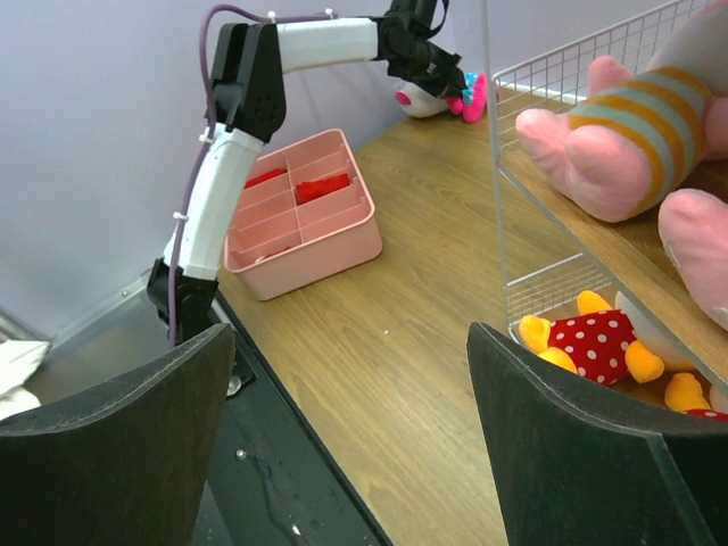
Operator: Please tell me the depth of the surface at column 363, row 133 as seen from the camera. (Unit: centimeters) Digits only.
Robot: 97.7
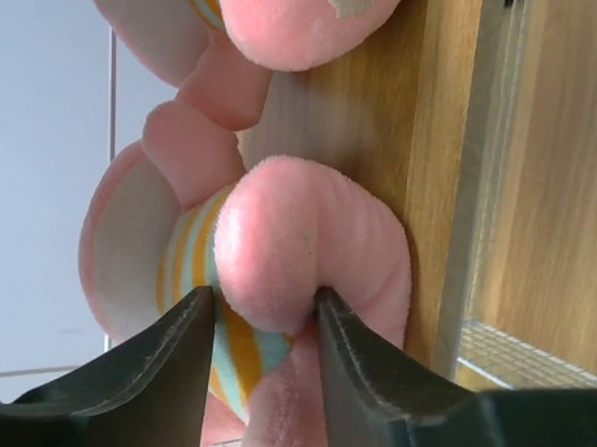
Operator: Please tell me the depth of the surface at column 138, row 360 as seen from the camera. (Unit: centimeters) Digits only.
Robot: 8.9
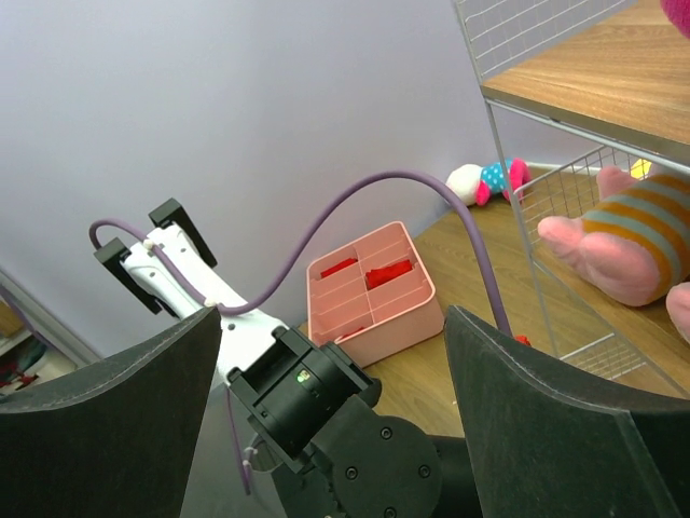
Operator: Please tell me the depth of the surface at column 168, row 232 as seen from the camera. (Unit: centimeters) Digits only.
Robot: 38.2
